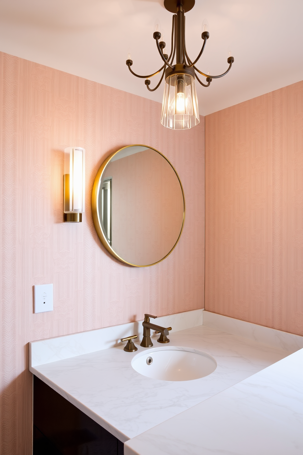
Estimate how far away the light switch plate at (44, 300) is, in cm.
144.5
